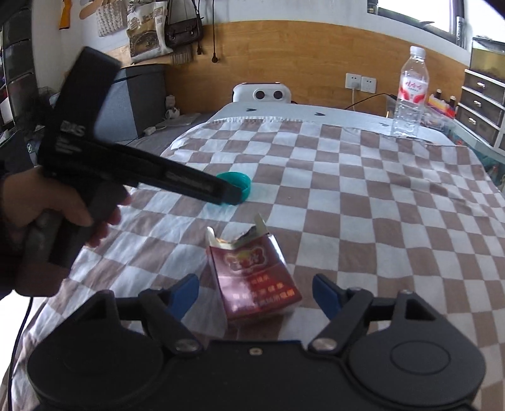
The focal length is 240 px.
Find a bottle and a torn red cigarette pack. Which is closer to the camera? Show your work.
Bottle: at (410, 94), depth ≈ 33.3 cm
Torn red cigarette pack: at (252, 271), depth ≈ 17.1 cm
Compare the depths: 17.1 < 33.3
Closer: torn red cigarette pack
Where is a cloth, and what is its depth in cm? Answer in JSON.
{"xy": [378, 205], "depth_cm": 25.8}
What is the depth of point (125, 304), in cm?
7.8
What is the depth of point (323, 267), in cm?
19.7
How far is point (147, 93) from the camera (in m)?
1.00
